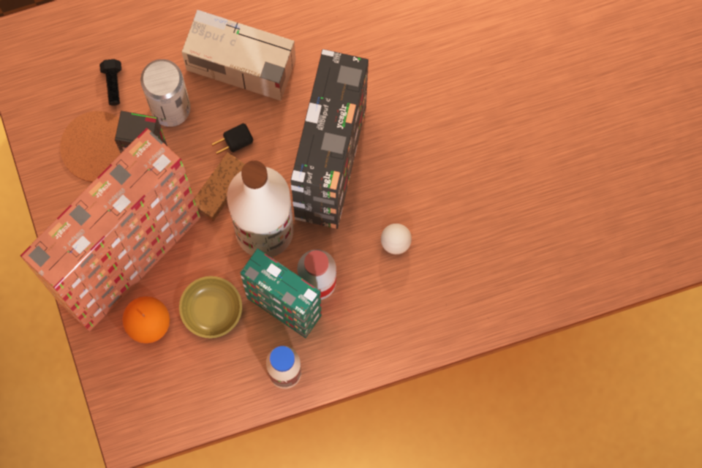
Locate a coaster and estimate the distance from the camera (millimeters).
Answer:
(90, 144), 2454 millimeters

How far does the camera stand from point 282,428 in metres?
3.241

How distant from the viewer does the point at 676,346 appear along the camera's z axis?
10.749 feet

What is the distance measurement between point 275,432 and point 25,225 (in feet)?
1.898

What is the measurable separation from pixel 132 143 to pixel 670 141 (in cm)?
74.4

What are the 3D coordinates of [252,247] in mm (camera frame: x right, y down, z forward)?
(-125, 17, 2370)

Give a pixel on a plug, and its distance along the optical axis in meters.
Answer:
(236, 138), 2.437 meters

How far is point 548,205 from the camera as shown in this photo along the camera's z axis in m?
2.445

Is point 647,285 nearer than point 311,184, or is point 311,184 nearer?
point 311,184

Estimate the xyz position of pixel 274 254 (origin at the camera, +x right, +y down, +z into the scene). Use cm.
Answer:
(-9.9, 2.6, 241.4)

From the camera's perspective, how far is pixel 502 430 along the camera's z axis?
127.67 inches

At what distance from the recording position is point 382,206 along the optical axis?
96.17 inches

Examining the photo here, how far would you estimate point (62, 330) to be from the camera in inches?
128.96

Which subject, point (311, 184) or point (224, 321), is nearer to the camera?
point (311, 184)

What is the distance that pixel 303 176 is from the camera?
2232mm

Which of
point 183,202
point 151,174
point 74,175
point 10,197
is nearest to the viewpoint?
point 151,174

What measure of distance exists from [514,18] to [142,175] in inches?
24.48

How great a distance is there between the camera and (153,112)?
2.414m

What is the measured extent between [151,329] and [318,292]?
248mm
